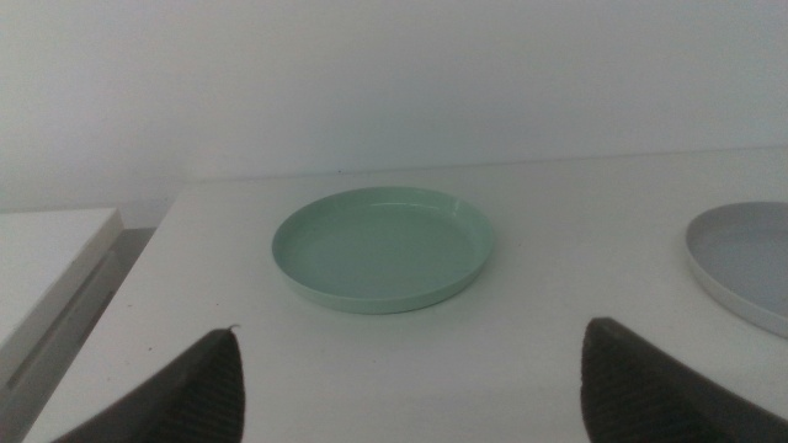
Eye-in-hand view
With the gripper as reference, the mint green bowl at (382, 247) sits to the left.
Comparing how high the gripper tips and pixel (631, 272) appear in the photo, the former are lower.
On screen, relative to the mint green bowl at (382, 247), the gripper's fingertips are lower.
